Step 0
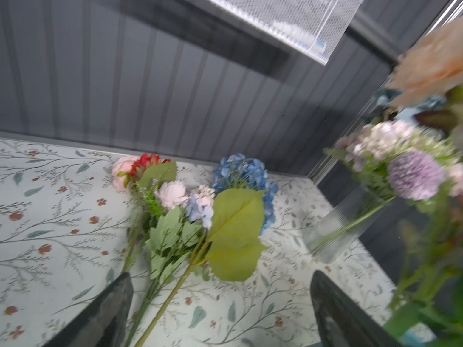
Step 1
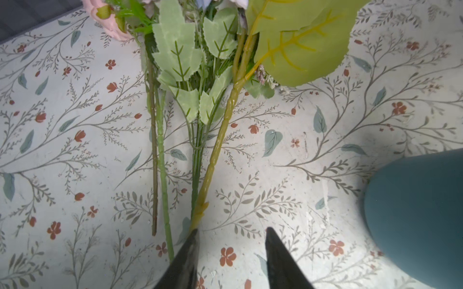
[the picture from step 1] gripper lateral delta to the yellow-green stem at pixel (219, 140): 0.9 centimeters left
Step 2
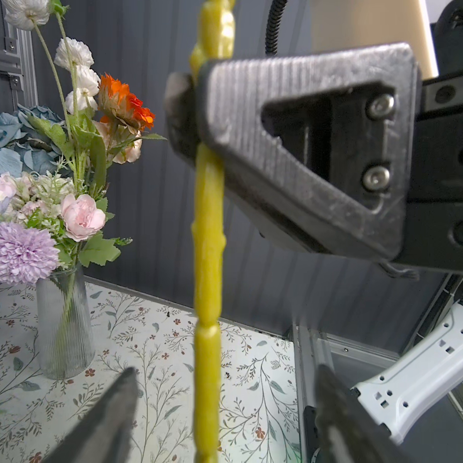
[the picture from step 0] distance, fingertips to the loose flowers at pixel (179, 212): 23.9 centimeters
